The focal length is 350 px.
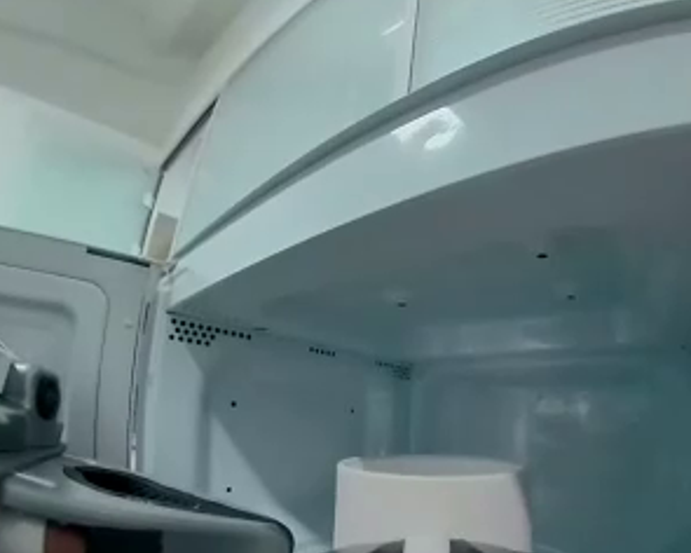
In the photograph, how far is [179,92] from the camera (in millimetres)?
2843

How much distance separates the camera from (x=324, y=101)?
3.421 ft

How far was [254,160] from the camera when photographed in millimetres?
1263

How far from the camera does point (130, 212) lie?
8.097 ft

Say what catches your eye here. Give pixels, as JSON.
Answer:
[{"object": "white cup", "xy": [427, 490]}]

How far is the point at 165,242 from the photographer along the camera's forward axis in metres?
2.211

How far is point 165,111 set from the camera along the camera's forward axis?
9.020ft

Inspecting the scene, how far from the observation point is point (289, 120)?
3.827 feet

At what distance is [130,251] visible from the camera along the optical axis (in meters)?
2.417
